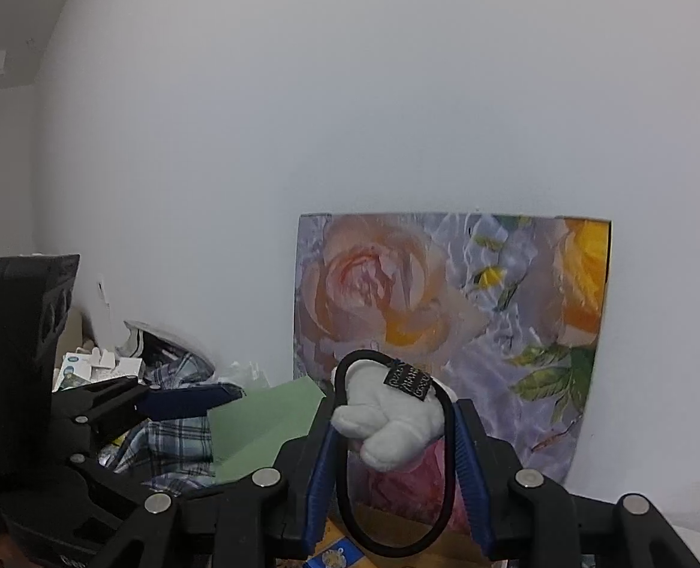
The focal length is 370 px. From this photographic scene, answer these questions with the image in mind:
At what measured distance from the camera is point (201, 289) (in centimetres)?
53.6

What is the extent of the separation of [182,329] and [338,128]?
447mm

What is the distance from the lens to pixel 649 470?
22.9 centimetres

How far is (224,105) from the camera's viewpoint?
1.421ft

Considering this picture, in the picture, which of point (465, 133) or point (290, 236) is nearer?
point (465, 133)

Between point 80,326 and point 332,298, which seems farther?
point 80,326

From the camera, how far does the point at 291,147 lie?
1.252 feet

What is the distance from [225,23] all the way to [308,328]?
44.3 cm

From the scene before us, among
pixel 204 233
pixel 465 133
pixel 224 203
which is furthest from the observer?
pixel 204 233

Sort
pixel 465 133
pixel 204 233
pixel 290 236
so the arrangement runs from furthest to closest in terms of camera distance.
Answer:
pixel 204 233 → pixel 290 236 → pixel 465 133

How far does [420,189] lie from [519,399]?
7.54 inches

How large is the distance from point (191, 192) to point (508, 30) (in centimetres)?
46.0

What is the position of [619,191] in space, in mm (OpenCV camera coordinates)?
(197, -75, 215)

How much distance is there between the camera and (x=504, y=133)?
0.257m

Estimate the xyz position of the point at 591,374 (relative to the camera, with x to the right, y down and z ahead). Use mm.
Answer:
(165, 61, 209)

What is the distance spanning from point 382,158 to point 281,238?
155 mm

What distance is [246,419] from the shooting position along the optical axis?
0.184m

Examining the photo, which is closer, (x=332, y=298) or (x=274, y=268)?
(x=332, y=298)

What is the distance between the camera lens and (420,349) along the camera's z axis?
0.965 ft

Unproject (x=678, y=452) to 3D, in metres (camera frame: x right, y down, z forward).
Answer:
(0.298, 0.151, 0.209)

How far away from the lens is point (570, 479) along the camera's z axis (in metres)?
0.279

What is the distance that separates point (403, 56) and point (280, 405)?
0.303 m

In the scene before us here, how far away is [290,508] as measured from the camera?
6.5 cm
